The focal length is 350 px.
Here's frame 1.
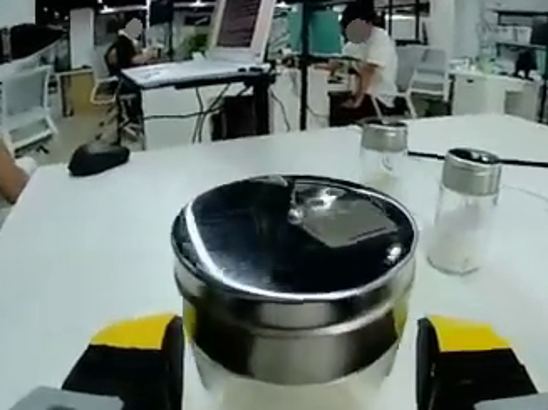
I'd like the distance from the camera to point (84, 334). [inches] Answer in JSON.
{"value_in": 7.5}
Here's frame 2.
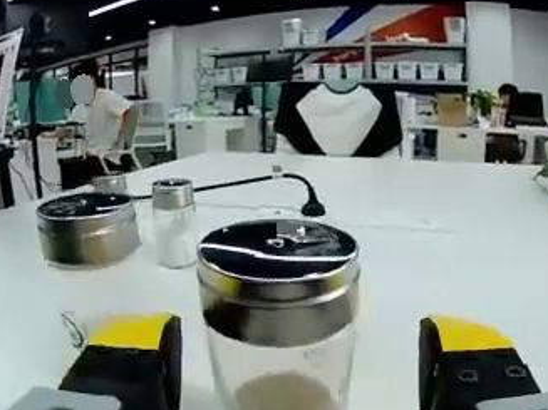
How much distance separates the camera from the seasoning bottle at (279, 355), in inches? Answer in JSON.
{"value_in": 3.9}
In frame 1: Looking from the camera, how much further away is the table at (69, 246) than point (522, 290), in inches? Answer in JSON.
{"value_in": 2.9}
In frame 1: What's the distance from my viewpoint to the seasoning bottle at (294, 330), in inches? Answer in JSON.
{"value_in": 2.7}
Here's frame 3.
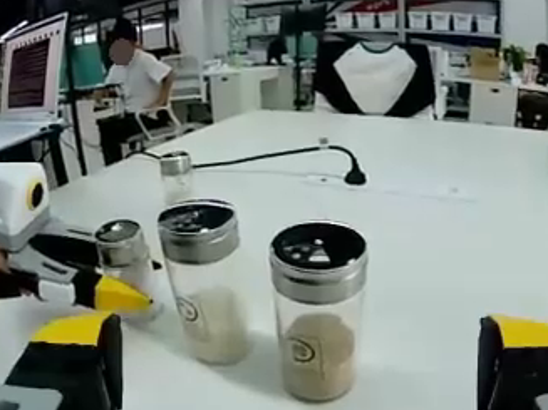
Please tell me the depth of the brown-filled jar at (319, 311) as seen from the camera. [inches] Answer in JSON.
{"value_in": 7.1}
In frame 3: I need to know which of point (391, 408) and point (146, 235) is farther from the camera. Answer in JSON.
{"value": "point (146, 235)"}
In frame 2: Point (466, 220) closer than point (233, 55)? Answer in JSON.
{"value": true}
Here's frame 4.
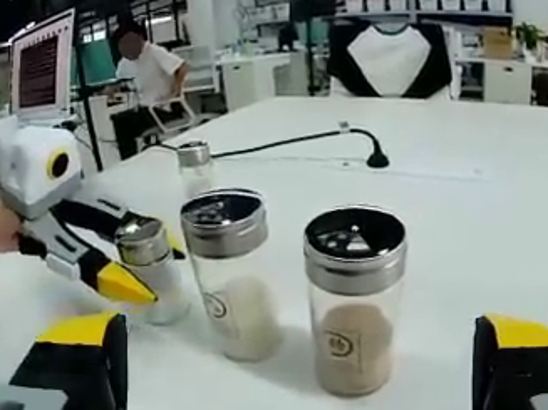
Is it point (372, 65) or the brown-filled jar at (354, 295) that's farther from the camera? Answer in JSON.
{"value": "point (372, 65)"}
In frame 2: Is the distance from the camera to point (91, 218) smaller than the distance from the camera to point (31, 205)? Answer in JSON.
{"value": true}
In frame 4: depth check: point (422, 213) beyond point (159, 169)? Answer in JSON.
{"value": false}
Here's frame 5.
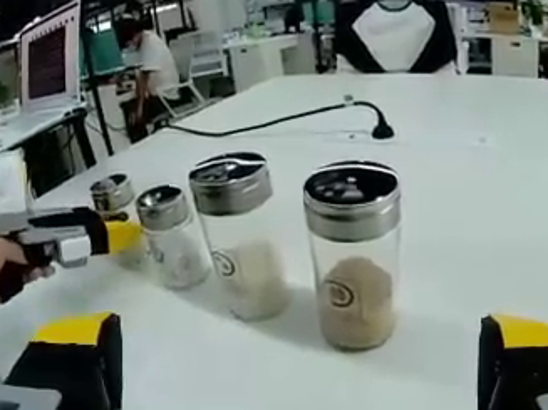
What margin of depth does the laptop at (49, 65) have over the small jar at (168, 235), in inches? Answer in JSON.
{"value_in": 16.2}
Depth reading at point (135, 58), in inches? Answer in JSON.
{"value_in": 86.5}
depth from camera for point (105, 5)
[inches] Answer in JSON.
{"value_in": 65.6}
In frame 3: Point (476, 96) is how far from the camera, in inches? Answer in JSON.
{"value_in": 88.6}
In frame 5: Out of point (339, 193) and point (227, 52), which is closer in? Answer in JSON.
{"value": "point (339, 193)"}
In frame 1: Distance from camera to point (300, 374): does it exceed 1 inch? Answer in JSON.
{"value": true}
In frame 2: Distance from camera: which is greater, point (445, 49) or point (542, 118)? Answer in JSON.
{"value": "point (445, 49)"}
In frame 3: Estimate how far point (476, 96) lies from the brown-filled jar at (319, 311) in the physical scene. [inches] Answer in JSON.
{"value_in": 106.0}
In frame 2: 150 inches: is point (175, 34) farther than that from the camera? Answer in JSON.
{"value": true}
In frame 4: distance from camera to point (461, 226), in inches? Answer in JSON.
{"value_in": 14.4}
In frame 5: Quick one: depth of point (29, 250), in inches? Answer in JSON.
{"value_in": 10.1}
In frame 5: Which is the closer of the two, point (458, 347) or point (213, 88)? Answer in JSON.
{"value": "point (458, 347)"}
